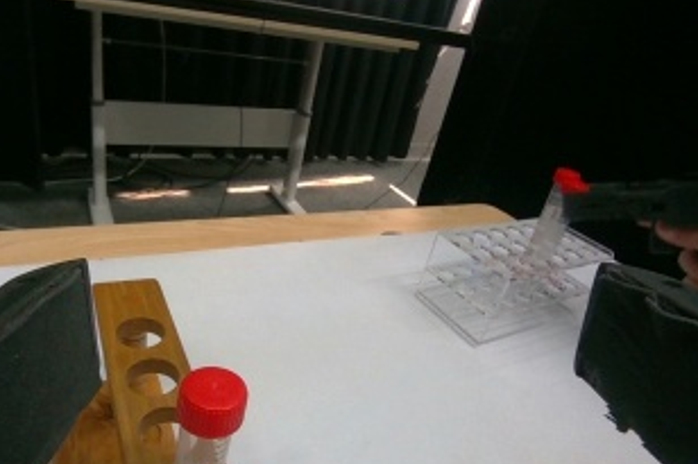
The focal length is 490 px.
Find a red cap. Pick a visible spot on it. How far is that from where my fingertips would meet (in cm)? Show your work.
Where the fingertips would meet: pixel (331, 293), depth ≈ 11.4 cm
Red cap: pixel (211, 401), depth ≈ 14.3 cm
Ahead = object depth - fingertip depth = 14.3 - 11.4 = 2.9 cm
Right of the fingertips ≈ -3.2 cm
Down from the fingertips ≈ 3.3 cm
Straight-line distance = √(ahead² + right² + down²) = √(2.9² + (-3.2)² + 3.3²) = 5.4 cm
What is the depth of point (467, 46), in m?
1.435
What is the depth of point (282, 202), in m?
2.044
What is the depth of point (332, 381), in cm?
35.0
